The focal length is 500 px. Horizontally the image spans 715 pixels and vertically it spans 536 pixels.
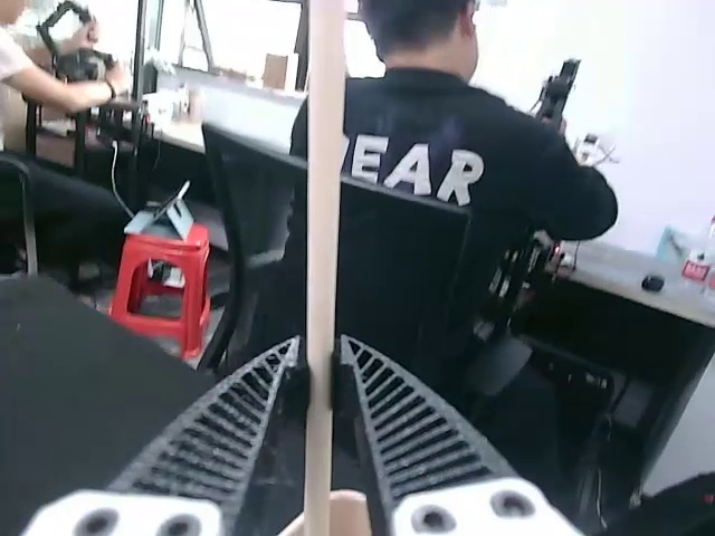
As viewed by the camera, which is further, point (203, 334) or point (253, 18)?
point (253, 18)

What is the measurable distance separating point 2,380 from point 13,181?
1.332 meters

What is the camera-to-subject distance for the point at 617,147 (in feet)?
5.431

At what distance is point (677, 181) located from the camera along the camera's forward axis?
158.1cm

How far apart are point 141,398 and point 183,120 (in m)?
1.950

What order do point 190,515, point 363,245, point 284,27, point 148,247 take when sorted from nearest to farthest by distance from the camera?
point 190,515
point 363,245
point 148,247
point 284,27

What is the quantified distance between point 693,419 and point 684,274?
41.6cm

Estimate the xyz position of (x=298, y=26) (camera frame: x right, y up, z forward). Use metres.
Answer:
(-0.316, 1.082, 2.258)

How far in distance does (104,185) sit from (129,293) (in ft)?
1.896

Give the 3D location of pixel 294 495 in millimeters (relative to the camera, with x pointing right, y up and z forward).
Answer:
(-56, -168, 376)

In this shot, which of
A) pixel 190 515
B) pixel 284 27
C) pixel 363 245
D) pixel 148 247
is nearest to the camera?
pixel 190 515

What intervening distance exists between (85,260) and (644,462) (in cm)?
174.5

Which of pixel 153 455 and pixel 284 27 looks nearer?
pixel 153 455

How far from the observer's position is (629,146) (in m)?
1.636

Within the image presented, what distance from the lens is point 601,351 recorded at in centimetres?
133.3

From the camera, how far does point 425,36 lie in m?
0.704

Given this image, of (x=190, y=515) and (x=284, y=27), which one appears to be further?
(x=284, y=27)

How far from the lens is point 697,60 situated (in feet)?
4.999

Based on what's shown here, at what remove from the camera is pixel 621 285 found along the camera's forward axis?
1264mm

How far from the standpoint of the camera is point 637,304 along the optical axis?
1270mm

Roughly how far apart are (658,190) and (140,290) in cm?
162.8

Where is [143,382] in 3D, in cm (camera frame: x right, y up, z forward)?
(-20.1, -10.1, 44.9)

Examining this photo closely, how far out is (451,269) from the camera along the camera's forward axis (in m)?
0.630
